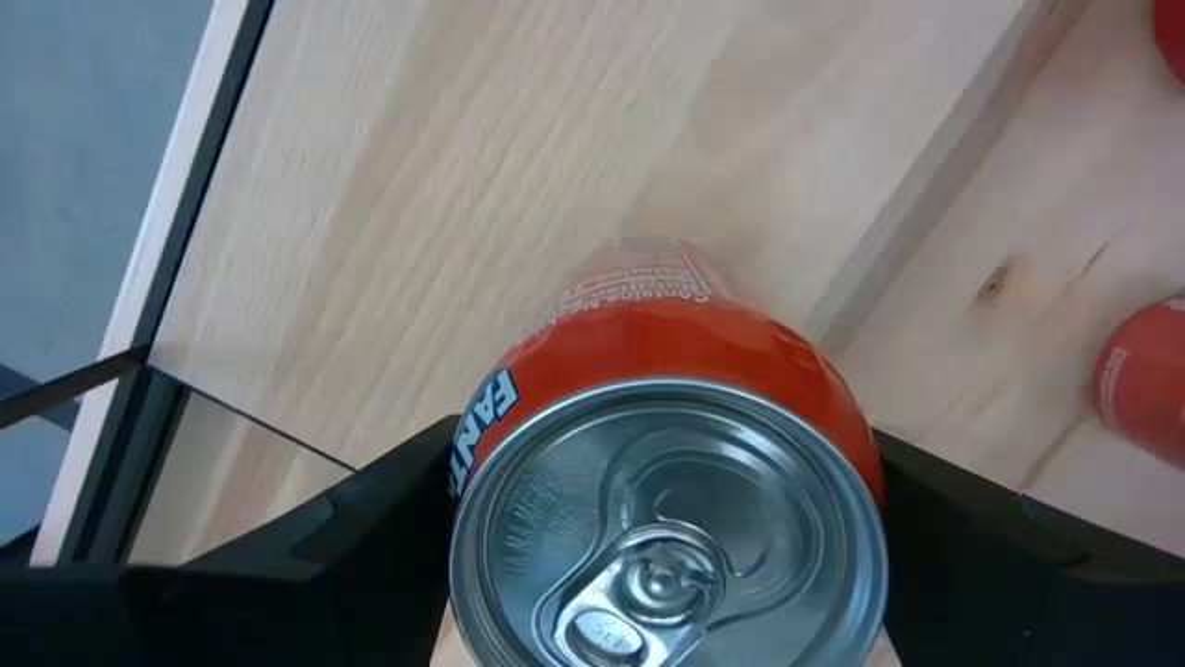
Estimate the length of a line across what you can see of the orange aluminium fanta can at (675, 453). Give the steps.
Actual size ~ 5.7 cm
Edge pixels: (450, 453), (878, 453)
Size in the image = 878 - 450 = 428 px
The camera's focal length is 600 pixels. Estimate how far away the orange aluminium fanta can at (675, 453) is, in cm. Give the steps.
Distance from the camera = focal length * actual size / size in the image = 600 * 5.7 / 428 = 8.0 cm
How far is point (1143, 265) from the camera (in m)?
0.240
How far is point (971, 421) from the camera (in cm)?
26.1
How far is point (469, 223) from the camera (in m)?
0.199
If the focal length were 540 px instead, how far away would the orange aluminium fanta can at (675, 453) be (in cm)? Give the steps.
Distance from the camera = focal length * actual size / size in the image = 540 * 5.7 / 428 = 7.2 cm
